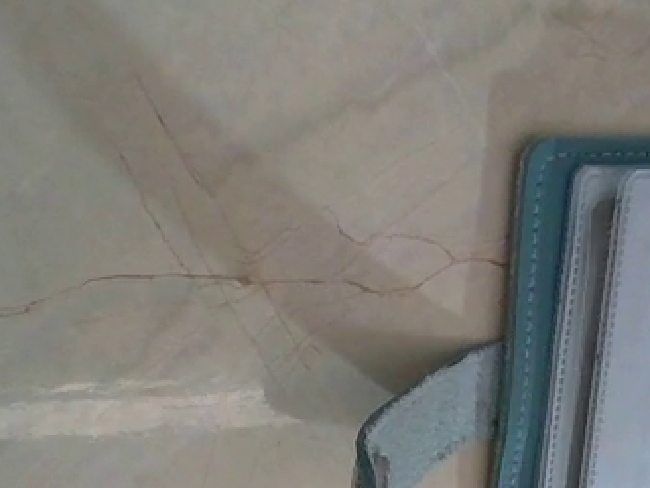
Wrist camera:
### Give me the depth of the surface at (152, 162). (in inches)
5.0 inches

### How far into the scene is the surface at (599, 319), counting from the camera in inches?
5.9 inches

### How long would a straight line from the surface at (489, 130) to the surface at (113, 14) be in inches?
2.6 inches

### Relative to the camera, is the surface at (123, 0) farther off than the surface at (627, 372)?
Nope

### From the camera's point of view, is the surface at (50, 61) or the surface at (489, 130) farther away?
The surface at (489, 130)

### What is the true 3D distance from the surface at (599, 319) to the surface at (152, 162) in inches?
3.5 inches

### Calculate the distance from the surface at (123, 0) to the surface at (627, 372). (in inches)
4.6 inches

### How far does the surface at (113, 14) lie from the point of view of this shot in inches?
4.8 inches

